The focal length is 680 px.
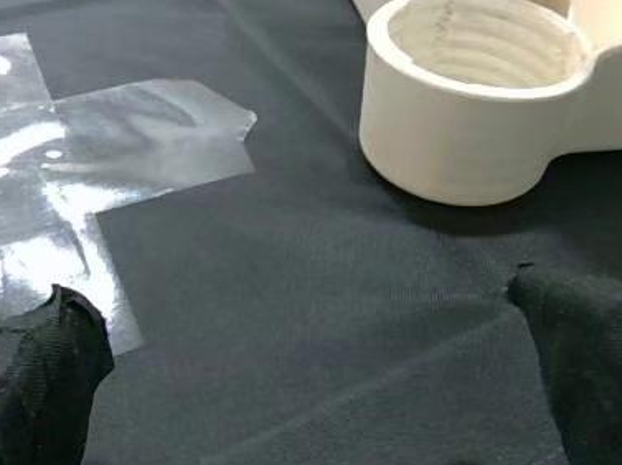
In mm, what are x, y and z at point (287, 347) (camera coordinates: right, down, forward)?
(-7, 31, 180)

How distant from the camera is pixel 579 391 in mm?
88

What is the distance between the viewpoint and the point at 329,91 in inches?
10.39

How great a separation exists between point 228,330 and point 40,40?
174mm

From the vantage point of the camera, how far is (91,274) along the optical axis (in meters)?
0.192

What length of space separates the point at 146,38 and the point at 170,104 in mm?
52

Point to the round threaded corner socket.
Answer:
[477, 86]

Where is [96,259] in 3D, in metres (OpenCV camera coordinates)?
(-0.064, 0.008, 0.196)

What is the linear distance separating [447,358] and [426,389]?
12mm

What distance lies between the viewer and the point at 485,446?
16.4 cm

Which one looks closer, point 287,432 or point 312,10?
point 287,432

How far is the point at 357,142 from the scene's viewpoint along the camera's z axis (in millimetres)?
243

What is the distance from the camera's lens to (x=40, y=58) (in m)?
0.271

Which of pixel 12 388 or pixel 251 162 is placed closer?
pixel 12 388

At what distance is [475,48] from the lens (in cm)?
22.3

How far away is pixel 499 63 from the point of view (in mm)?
222

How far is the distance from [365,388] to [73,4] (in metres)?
0.232
